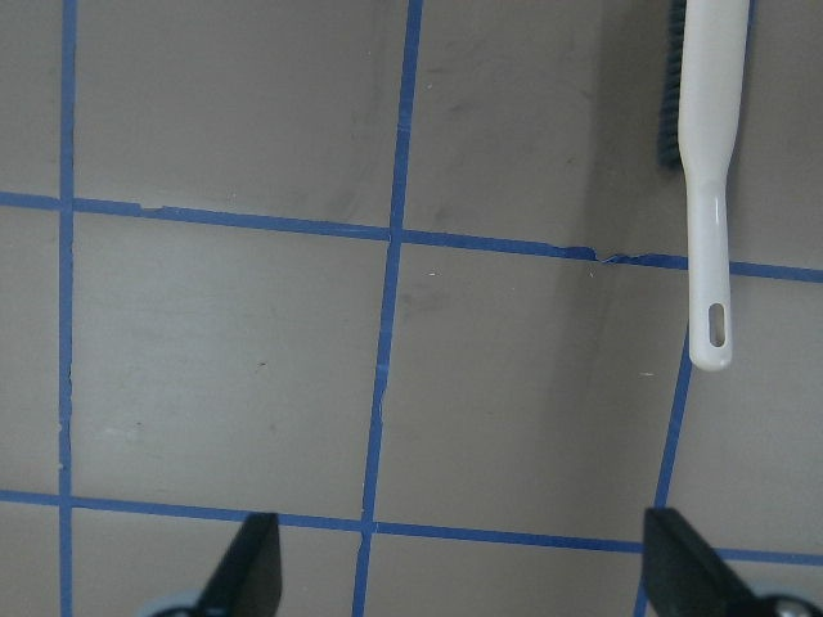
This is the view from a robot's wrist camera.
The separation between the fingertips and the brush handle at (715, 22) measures 36 centimeters.
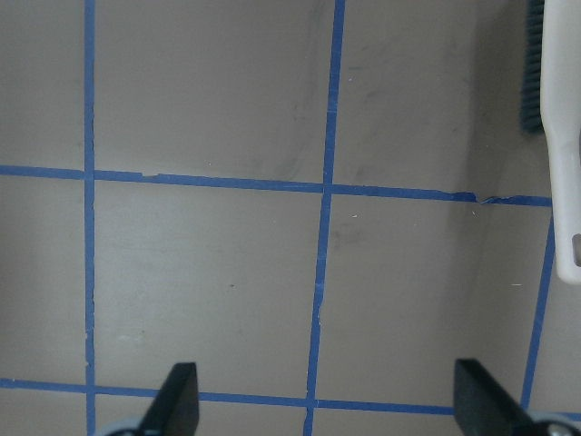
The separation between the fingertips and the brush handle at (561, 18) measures 36 centimeters.
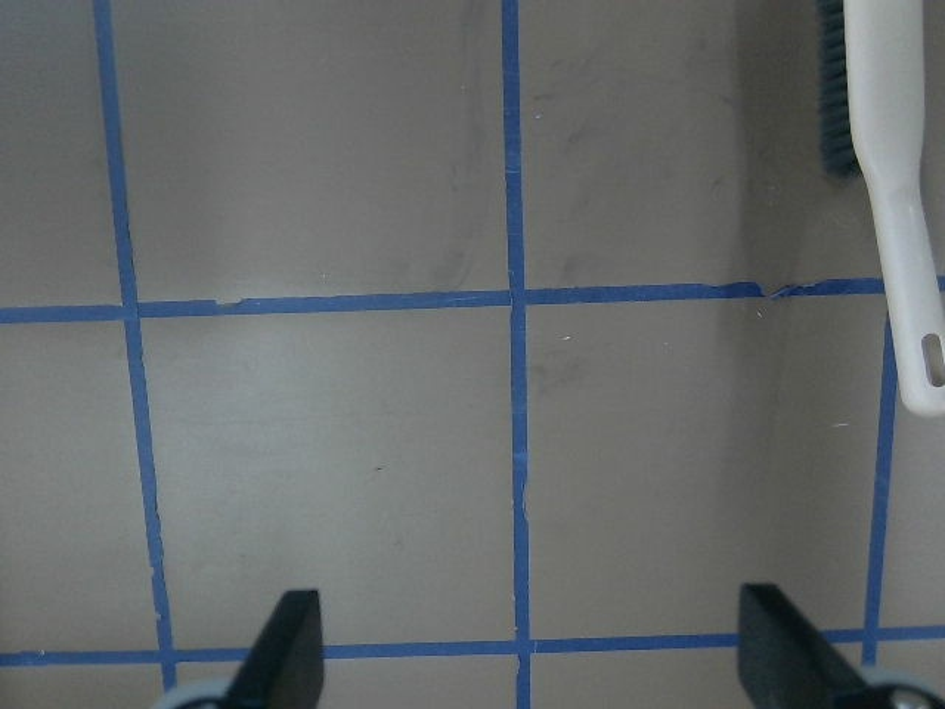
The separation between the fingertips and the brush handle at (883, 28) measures 36 centimeters.
